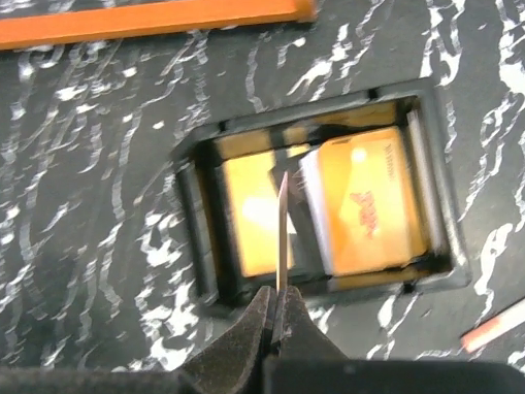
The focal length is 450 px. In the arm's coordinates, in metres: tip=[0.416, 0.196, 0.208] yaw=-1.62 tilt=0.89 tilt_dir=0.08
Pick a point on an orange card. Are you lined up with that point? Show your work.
Orange card: at (373, 202)
Where the gripper would land if lowered straight down: (326, 267)
Offset right in the picture ≈ 0.034 m
Offset up in the picture ≈ 0.045 m
Picture right, in the arm's axes = (cos(yaw), sin(yaw)) = (cos(-1.62), sin(-1.62)) = (-0.049, -0.999)
Picture up, in the arm's axes = (-sin(yaw), cos(yaw)) = (0.999, -0.049)
Move = offset right × picture right + offset up × picture up = 0.034 × (-0.049, -0.999) + 0.045 × (0.999, -0.049) = (0.043, -0.036) m
Goal = tip + move = (0.416, 0.196) + (0.043, -0.036) = (0.459, 0.160) m
Length of the move = √(0.043² + (-0.036)²) = 0.056 m
Lined up (within 0.02 m)? 0.056 ≥ 0.02, so no
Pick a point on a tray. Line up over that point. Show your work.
Tray: at (440, 192)
Where the gripper would land if lowered straight down: (326, 267)
Offset right in the picture ≈ 0.074 m
Offset up in the picture ≈ 0.048 m
Picture right, in the arm's axes = (cos(yaw), sin(yaw)) = (cos(-1.62), sin(-1.62)) = (-0.049, -0.999)
Picture up, in the arm's axes = (-sin(yaw), cos(yaw)) = (0.999, -0.049)
Move = offset right × picture right + offset up × picture up = 0.074 × (-0.049, -0.999) + 0.048 × (0.999, -0.049) = (0.044, -0.076) m
Goal = tip + move = (0.416, 0.196) + (0.044, -0.076) = (0.460, 0.120) m
Length of the move = √(0.044² + (-0.076)²) = 0.088 m
Already lined up (within 0.02 m)? 0.088 ≥ 0.02, so no
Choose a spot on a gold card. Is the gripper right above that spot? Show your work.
Gold card: at (253, 212)
Where the gripper would land if lowered straight down: (326, 267)
Offset right in the picture ≈ -0.053 m
Offset up in the picture ≈ 0.039 m
Picture right, in the arm's axes = (cos(yaw), sin(yaw)) = (cos(-1.62), sin(-1.62)) = (-0.049, -0.999)
Picture up, in the arm's axes = (-sin(yaw), cos(yaw)) = (0.999, -0.049)
Move = offset right × picture right + offset up × picture up = -0.053 × (-0.049, -0.999) + 0.039 × (0.999, -0.049) = (0.042, 0.051) m
Goal = tip + move = (0.416, 0.196) + (0.042, 0.051) = (0.458, 0.247) m
Length of the move = √(0.042² + 0.051²) = 0.066 m
Lined up (within 0.02 m)? 0.066 ≥ 0.02, so no
